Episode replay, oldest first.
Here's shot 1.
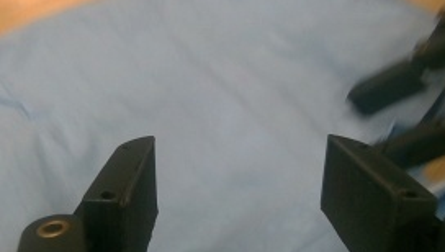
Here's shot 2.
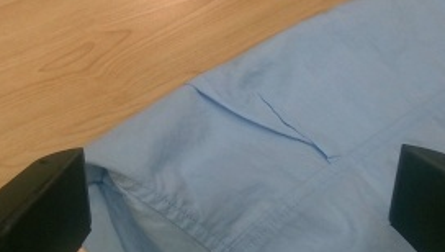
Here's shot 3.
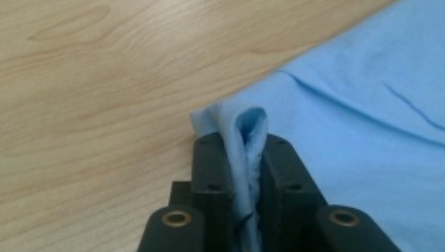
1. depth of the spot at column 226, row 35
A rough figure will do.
16 cm.
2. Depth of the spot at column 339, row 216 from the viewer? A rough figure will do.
7 cm.
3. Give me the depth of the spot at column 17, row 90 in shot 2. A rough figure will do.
20 cm.
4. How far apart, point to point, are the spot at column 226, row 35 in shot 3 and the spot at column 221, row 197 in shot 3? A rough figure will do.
10 cm.
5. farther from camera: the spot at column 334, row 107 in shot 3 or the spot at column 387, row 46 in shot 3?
The spot at column 387, row 46 in shot 3.
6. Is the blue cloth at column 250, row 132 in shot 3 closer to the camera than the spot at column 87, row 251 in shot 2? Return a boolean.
True
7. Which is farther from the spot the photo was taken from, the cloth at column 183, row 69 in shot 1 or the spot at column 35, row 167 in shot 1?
The cloth at column 183, row 69 in shot 1.
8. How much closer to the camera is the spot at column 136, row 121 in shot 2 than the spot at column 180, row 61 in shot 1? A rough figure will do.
7 cm.
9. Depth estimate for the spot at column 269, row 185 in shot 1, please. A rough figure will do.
18 cm.
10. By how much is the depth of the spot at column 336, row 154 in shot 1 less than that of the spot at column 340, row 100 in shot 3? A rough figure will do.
3 cm.
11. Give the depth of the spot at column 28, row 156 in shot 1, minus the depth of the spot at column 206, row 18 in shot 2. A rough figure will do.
-6 cm.
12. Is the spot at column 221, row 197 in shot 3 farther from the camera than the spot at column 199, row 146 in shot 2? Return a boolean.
False
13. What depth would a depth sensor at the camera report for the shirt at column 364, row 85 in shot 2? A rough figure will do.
22 cm.
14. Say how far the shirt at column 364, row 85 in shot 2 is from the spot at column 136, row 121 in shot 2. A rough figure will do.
14 cm.
